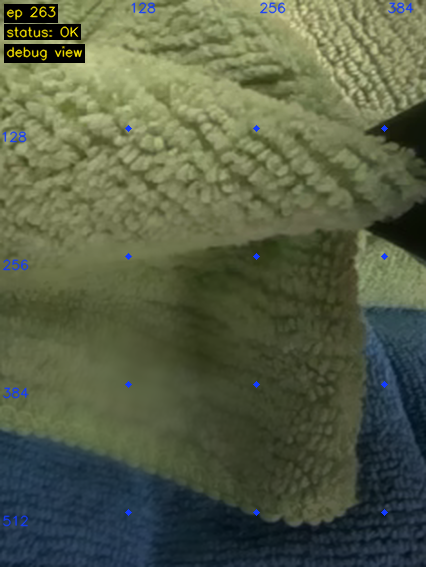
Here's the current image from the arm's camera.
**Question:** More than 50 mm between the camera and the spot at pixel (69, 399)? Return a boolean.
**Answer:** true

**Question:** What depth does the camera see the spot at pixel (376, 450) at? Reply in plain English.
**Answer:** 128 mm from the camera.

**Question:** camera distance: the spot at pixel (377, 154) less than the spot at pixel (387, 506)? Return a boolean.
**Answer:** true

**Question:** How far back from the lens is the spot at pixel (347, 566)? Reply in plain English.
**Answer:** Close to 124 mm.

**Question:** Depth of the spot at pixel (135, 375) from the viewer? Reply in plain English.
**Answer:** 108 mm, roughly.

